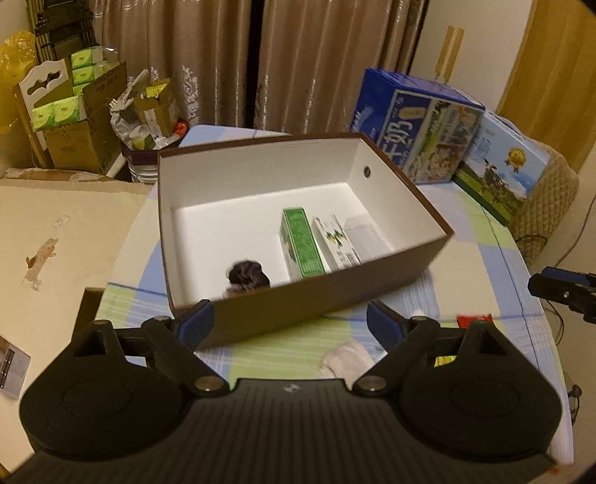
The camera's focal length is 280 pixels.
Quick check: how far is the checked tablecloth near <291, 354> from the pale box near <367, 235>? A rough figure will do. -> 23cm.
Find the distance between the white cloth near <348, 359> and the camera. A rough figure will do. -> 27cm.
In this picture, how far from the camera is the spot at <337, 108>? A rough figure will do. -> 143cm.
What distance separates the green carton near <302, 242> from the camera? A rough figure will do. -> 35cm.
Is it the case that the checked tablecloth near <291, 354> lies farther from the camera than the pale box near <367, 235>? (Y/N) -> N.
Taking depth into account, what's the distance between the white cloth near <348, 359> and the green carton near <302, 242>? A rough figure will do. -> 16cm.
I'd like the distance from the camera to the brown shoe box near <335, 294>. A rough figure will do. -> 30cm.
